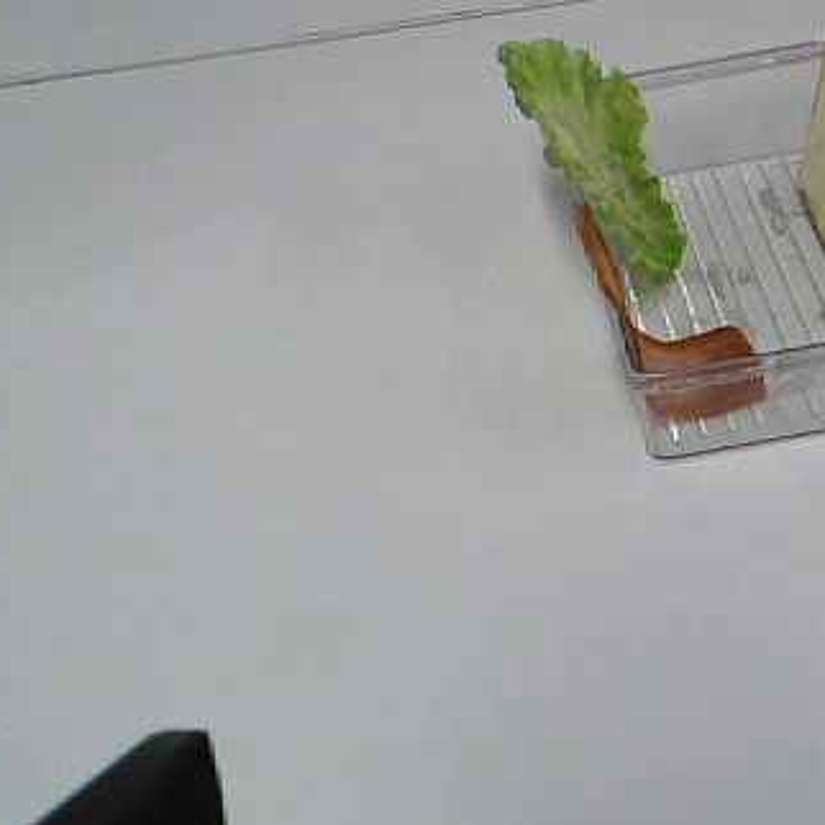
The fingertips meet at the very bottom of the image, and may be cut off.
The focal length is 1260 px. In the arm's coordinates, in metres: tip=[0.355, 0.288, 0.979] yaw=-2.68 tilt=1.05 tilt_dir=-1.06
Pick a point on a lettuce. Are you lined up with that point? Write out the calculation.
Lettuce: at (598, 149)
Spot straight below the gripper: below the picture
Gap right in the picture ≈ -0.003 m
Gap up in the picture ≈ 0.392 m
Picture right, in the arm's axes = (cos(yaw), sin(yaw)) = (cos(-2.68), sin(-2.68)) = (-0.895, -0.445)
Picture up, in the arm's axes = (-sin(yaw), cos(yaw)) = (0.445, -0.895)
Move = gap right × picture right + gap up × picture up = -0.003 × (-0.895, -0.445) + 0.392 × (0.445, -0.895) = (0.177, -0.350) m
New position = tip + move = (0.355, 0.288) + (0.177, -0.350) = (0.532, -0.062) m
Length of the move = √(0.177² + (-0.350)²) = 0.392 m
Lined up (within 0.02 m)? 0.392 ≥ 0.02, so no
